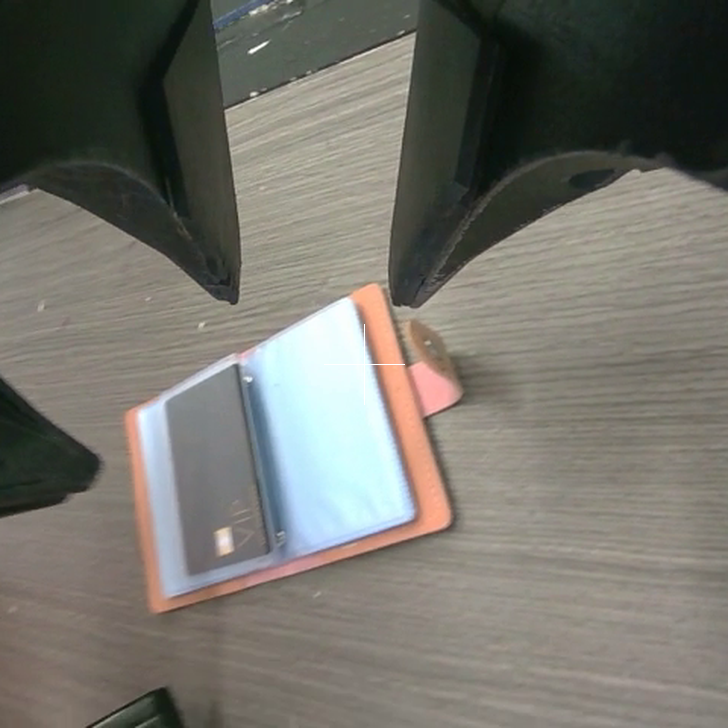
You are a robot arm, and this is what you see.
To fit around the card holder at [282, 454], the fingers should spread 10.0 centimeters.
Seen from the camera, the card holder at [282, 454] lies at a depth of 25.3 centimeters.
